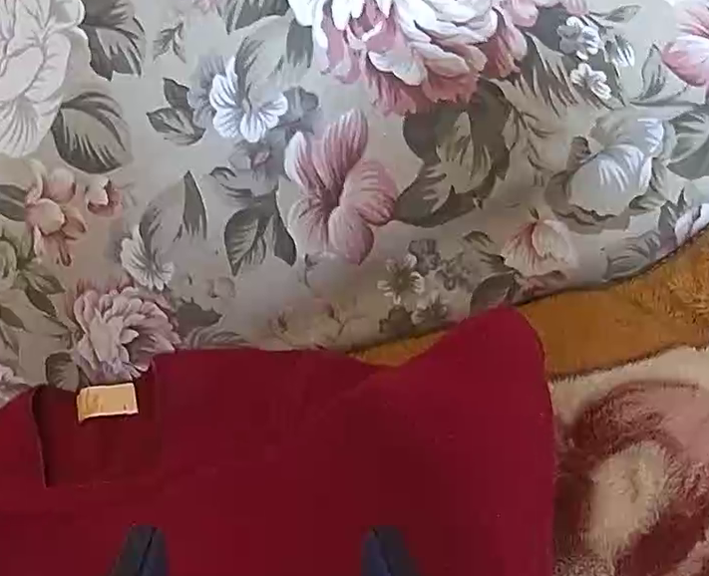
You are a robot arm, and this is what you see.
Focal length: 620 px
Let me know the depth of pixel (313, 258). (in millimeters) 306 millimeters
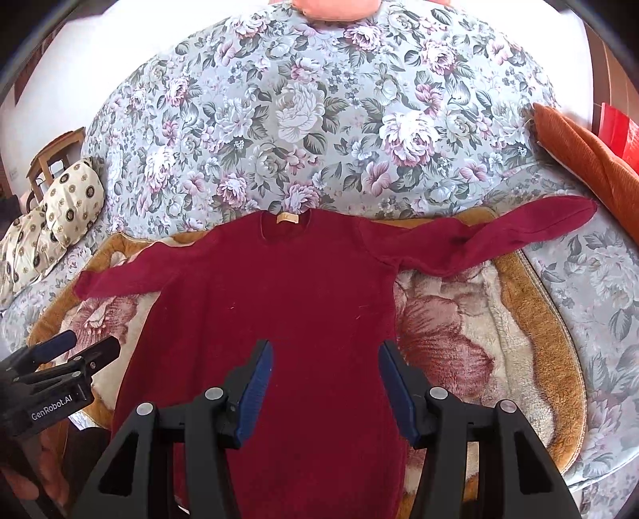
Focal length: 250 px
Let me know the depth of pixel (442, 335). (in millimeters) 247 millimeters
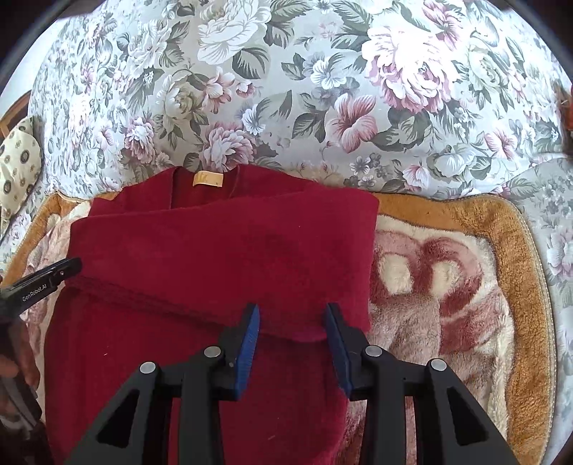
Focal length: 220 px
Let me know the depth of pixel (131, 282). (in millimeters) 168 millimeters
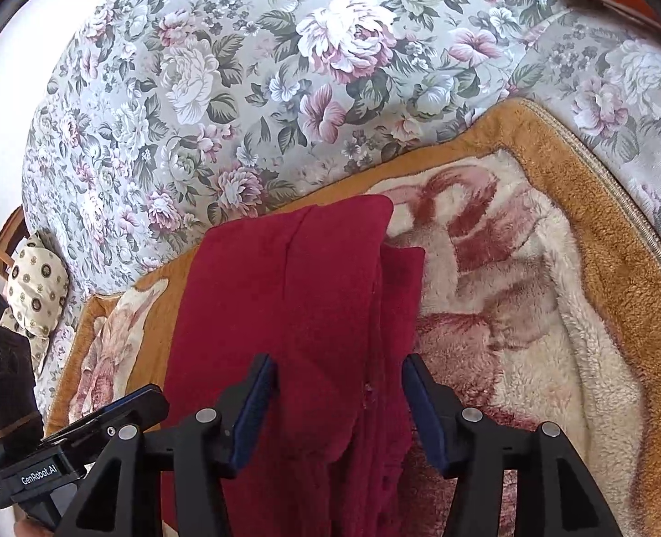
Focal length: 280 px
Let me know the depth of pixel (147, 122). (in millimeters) 338 millimeters
